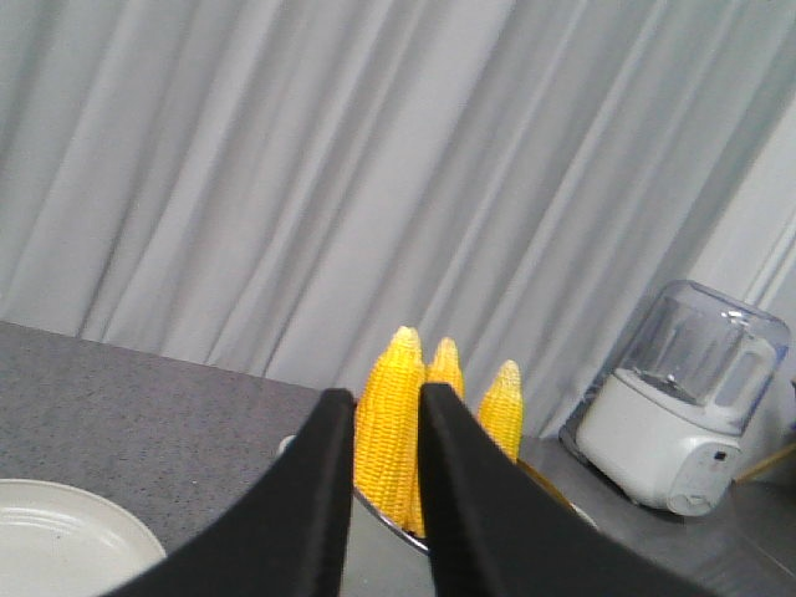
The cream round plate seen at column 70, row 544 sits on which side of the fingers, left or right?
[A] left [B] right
A

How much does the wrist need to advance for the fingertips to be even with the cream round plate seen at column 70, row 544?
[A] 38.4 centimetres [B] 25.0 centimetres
B

